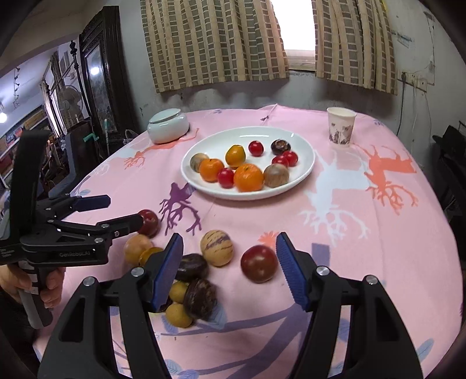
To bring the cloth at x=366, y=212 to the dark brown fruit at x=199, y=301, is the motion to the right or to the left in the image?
Left.
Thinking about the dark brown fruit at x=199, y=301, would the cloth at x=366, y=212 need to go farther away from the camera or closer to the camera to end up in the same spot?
Closer.
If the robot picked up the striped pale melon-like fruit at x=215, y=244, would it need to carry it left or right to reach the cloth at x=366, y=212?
Right.
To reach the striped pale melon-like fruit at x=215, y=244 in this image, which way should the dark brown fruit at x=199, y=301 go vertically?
Up.
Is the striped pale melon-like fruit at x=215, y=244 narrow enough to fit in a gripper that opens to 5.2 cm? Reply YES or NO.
YES.
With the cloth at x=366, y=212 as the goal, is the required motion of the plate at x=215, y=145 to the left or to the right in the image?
Right.
